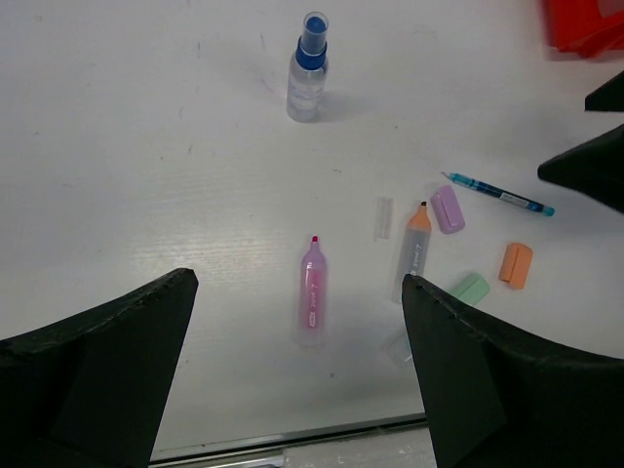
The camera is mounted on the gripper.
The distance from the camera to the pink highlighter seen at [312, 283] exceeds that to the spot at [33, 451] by 28 cm.
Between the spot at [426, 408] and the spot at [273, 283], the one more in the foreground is the spot at [426, 408].
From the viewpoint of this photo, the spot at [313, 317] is 35 cm away.
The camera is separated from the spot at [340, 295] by 36 cm.
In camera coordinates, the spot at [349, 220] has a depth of 37 cm.
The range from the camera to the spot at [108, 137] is 36 cm.
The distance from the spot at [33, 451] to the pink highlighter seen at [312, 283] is 29 cm.
